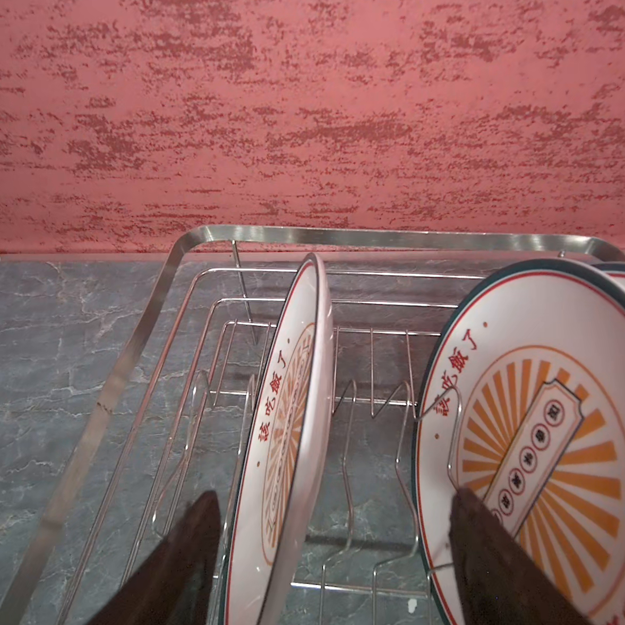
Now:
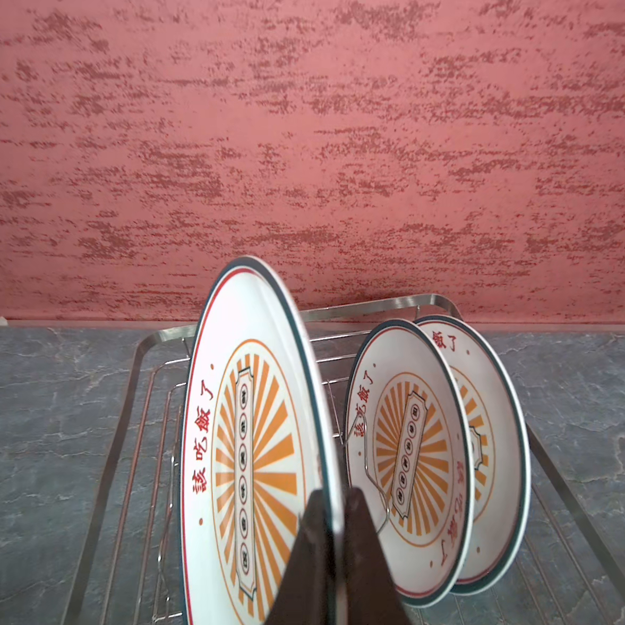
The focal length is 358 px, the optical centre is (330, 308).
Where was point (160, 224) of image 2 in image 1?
[172, 116]
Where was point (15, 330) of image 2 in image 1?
[8, 265]
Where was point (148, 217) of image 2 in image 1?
[156, 107]
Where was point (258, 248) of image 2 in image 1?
[301, 149]
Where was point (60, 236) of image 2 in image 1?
[44, 139]
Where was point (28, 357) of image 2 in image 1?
[26, 297]
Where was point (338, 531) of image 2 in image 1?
on the gripper
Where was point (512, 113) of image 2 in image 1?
out of view
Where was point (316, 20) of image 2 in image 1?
out of view
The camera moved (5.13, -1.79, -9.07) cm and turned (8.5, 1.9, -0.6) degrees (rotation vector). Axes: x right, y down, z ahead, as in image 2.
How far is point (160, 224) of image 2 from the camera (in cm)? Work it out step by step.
In image 1: (172, 116)
Lens distortion: small, but non-square pixels can throw off triangulation
Depth by eye ~ 41.6 cm
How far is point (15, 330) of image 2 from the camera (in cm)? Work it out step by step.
In image 1: (8, 265)
Lens distortion: small
With the camera's turn undone = (8, 265) rotated by (-8.5, -1.9, 0.6) degrees = (-11, 314)
Disparity in x = -11 - 15 = -26 px
Pixels from centre = -11 - 330 = -341 px
Depth = (focal length * move right - pixels from centre * move ahead) / disparity = (358 * 5.13 - (-341) * (-9.07)) / (-26) = (1836.54 - 3092.87) / (-26) = -1256.33 / (-26) = 48.3 cm
